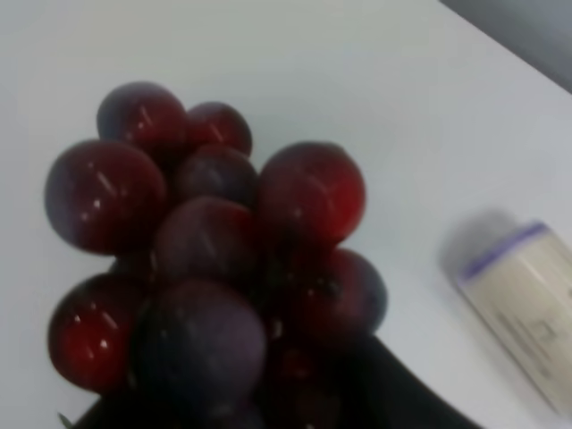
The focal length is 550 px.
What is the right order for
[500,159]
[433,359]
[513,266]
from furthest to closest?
[500,159] → [433,359] → [513,266]

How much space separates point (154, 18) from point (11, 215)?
0.592 feet

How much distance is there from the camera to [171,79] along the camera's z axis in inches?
16.01

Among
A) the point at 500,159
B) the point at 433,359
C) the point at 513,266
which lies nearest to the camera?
the point at 513,266

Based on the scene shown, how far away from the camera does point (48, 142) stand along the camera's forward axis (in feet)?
1.287

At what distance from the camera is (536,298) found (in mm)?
294

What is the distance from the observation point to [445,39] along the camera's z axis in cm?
40.5

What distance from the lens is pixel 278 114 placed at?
40.1 centimetres

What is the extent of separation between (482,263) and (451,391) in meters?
0.087

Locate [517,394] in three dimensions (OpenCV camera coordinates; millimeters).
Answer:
(138, 103, 338)

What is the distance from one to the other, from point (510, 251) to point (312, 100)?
18.1cm

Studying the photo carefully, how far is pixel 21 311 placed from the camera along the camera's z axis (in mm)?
347

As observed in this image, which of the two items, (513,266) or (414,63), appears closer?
(513,266)

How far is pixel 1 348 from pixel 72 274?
5.9 cm

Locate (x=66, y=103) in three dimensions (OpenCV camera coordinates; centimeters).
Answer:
(-16.4, -8.9, 40.3)

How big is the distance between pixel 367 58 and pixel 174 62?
0.468ft

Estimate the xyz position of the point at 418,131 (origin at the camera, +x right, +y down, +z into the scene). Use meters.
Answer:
(0.094, -0.069, 0.404)

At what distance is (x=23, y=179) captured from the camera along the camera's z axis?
38.3 centimetres

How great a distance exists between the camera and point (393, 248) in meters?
0.375

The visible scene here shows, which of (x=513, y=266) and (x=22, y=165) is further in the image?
(x=22, y=165)

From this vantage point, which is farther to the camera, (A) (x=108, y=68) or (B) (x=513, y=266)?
(A) (x=108, y=68)

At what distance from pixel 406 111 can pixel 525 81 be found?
3.53 inches

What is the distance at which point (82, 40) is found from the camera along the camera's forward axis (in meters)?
0.420
